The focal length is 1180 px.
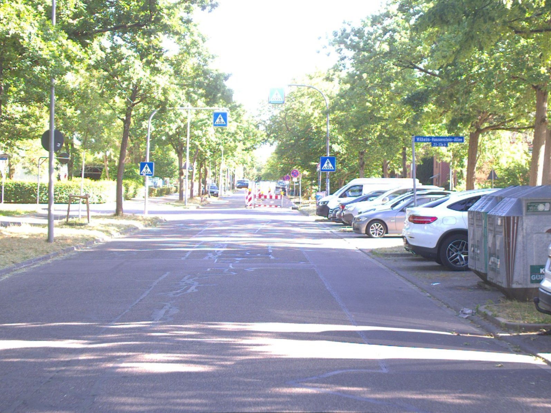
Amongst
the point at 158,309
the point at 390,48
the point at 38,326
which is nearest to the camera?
the point at 38,326

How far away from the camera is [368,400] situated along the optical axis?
8.66 meters

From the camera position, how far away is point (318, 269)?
72.8ft

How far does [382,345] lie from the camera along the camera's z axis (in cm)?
1178

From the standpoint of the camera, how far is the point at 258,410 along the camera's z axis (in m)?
8.16

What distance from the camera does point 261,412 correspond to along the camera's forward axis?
813cm

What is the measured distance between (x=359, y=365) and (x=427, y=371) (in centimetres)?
61

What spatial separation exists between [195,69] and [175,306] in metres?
38.1

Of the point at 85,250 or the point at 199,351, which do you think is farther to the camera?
the point at 85,250

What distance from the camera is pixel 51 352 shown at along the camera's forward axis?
11.1 m

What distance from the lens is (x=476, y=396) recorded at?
29.1ft

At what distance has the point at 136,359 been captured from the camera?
10.5 m

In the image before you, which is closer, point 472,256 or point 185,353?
point 185,353

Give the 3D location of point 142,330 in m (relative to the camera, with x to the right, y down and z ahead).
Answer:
(-1.44, 1.33, 12.77)

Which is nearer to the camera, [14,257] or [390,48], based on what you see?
[14,257]

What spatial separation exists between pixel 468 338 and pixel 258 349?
2755 millimetres

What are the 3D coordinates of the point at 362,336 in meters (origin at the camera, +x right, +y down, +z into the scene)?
(0.92, 1.37, 12.52)

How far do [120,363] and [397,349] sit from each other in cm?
276

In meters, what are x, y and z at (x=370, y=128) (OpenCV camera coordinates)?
(5.49, -4.48, 68.03)

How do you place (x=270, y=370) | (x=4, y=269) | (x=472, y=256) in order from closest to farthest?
1. (x=270, y=370)
2. (x=4, y=269)
3. (x=472, y=256)

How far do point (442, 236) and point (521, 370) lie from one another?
503 inches

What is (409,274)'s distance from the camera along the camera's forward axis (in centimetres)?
2265

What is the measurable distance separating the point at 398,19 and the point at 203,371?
1819 inches
